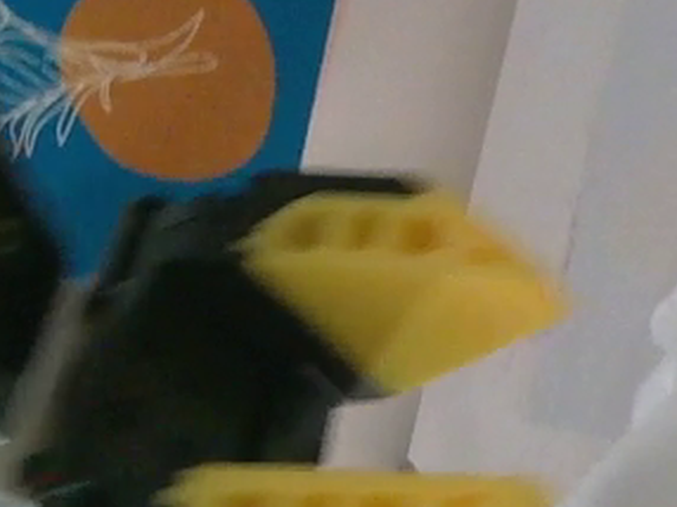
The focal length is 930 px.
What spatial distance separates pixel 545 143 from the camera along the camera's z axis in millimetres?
629

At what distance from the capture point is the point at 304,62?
77.1 centimetres

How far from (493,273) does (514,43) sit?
0.578m

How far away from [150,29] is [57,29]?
0.208 feet

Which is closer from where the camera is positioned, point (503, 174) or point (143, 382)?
point (143, 382)

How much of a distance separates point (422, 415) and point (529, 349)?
0.634 feet

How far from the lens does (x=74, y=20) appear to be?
0.736 meters

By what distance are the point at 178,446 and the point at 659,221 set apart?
339 mm

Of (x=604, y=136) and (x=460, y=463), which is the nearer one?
(x=604, y=136)

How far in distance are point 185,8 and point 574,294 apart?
0.385 meters

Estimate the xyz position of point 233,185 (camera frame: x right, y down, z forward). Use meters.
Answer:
(-0.080, -0.051, 0.768)

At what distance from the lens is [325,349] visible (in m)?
0.215

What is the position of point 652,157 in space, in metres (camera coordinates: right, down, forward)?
(0.167, -0.052, 0.487)

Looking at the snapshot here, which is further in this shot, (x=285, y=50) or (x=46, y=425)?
(x=285, y=50)

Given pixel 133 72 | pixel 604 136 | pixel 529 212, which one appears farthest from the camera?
pixel 133 72

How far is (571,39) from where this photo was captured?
2.055 ft

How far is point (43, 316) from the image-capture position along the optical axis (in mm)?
191

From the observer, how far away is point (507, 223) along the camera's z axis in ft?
2.187

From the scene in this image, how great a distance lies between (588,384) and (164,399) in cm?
35.1

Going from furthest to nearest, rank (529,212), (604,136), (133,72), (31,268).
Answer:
(133,72), (529,212), (604,136), (31,268)

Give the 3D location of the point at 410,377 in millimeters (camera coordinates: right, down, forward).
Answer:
(17, 29, 217)

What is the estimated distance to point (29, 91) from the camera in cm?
73.3

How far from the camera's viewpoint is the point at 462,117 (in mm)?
797
